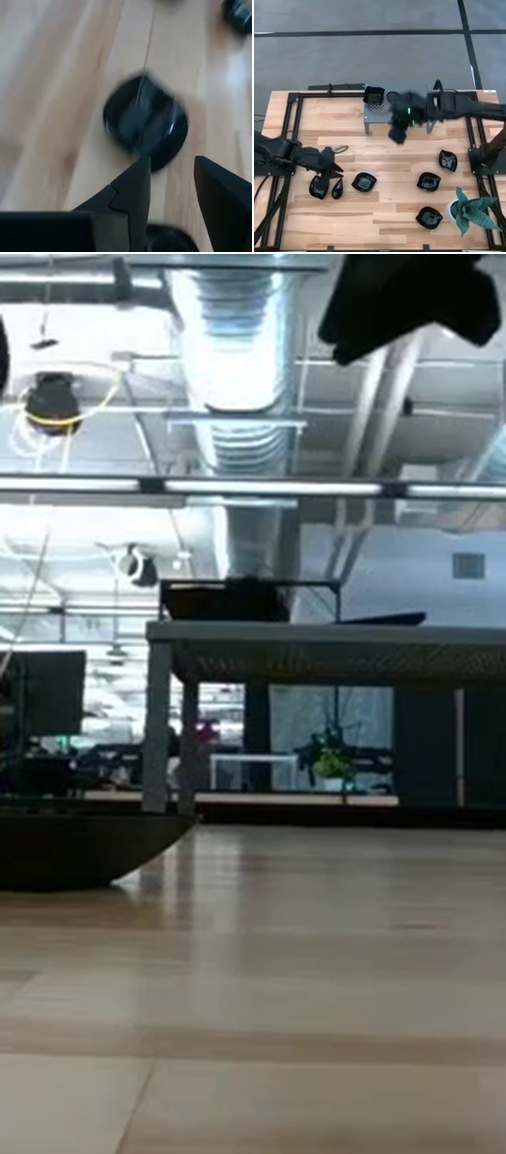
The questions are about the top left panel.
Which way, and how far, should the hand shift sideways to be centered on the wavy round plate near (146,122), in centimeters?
left by 1.7 cm
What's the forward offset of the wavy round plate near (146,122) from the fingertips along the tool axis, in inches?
about 3.8 in
